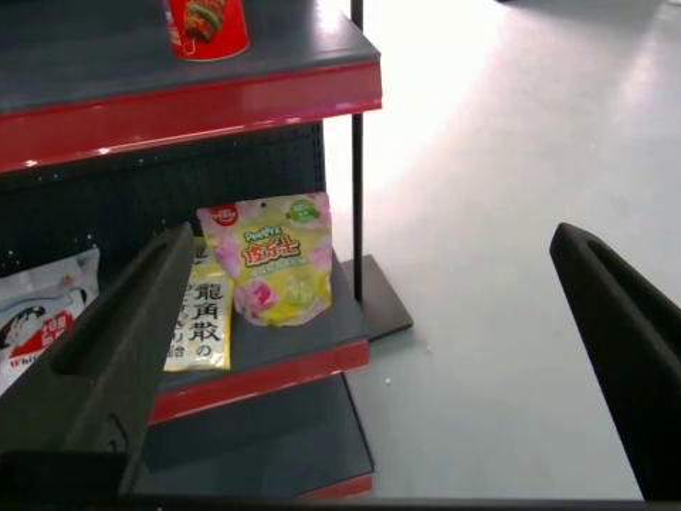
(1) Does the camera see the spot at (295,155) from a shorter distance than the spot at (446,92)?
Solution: yes
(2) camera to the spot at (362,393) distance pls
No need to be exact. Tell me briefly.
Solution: Close to 1.3 meters.
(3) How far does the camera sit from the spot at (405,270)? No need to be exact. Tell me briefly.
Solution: About 1.6 meters from the camera.
